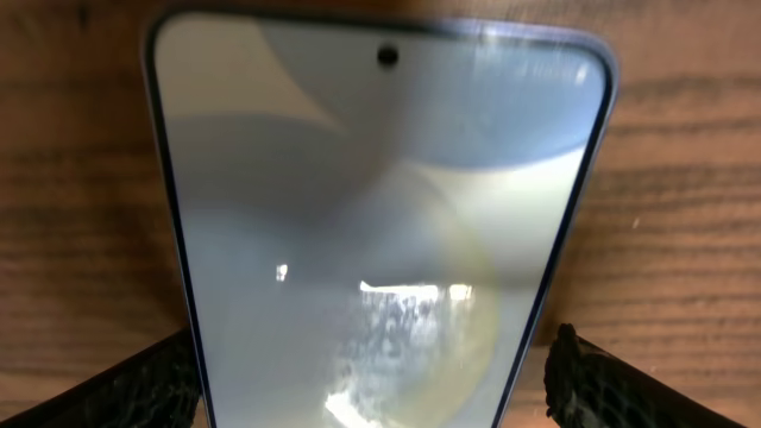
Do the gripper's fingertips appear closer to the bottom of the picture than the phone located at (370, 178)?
Yes.
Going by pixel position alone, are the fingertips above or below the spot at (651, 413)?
Above.
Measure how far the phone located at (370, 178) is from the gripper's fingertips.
47 mm.
